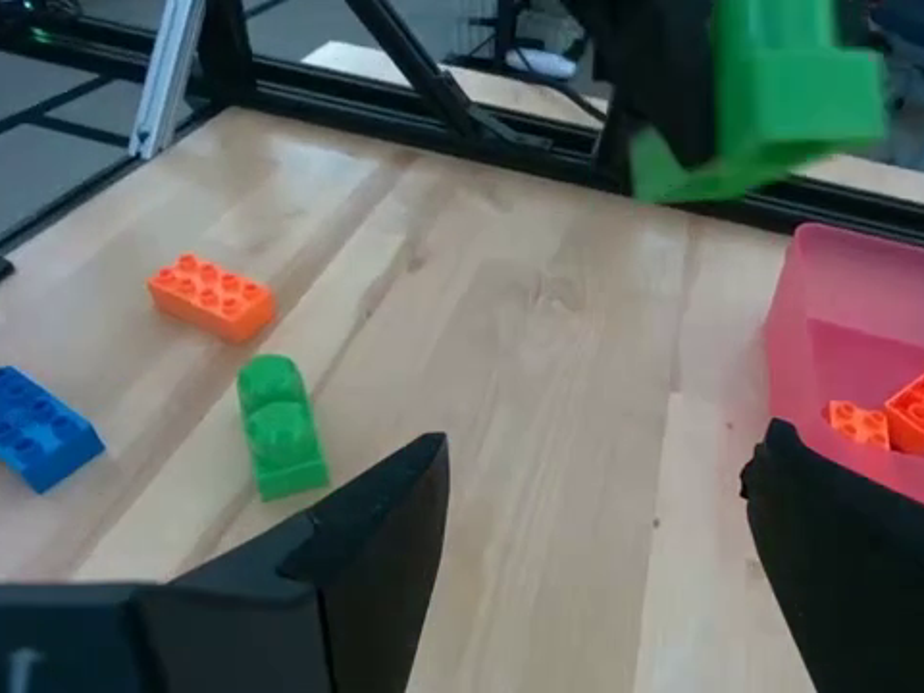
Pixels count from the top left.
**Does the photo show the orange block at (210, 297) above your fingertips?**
Yep.

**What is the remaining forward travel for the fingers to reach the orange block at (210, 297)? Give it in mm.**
In the pointing direction, the distance still to close between the jaws and the orange block at (210, 297) is 232 mm.

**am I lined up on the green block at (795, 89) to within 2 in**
Nope

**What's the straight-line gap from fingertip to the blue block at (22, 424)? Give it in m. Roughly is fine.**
The Euclidean distance from the gripper fingertips to the blue block at (22, 424) is 0.29 m.

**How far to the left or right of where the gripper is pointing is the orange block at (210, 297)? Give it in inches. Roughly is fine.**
The TCP must translate sideways to align with the orange block at (210, 297), by 7 in to the left.

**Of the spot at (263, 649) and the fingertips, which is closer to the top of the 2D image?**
The fingertips are nearer the top of the 2D image than the spot at (263, 649).

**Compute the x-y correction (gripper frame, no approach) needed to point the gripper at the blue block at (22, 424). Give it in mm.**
The alignment correction needed for the blue block at (22, 424) in the gripper frame is 237 mm to the left and 71 mm down.

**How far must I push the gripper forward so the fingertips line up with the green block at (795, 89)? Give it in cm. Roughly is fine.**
The gripper's remaining advance to be level with the green block at (795, 89) is 4 cm.

